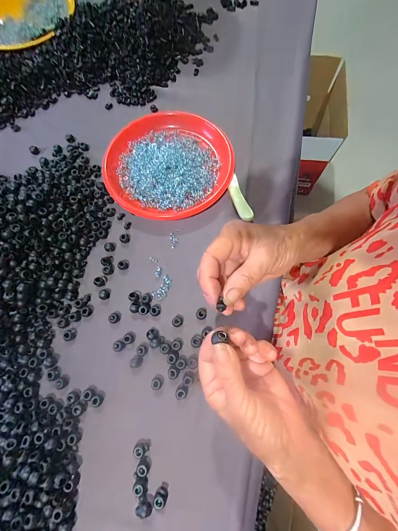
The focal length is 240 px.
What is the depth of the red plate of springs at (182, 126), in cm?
42.9
